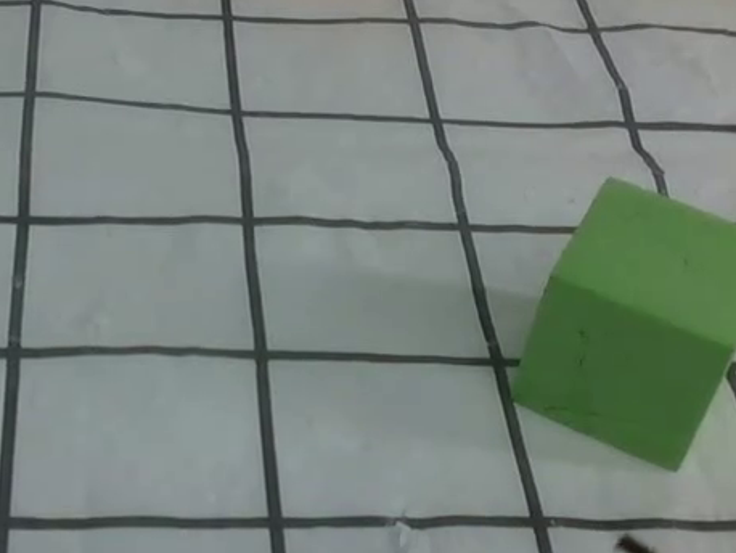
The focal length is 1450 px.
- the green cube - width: 3.4 centimeters
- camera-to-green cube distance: 26.3 centimeters
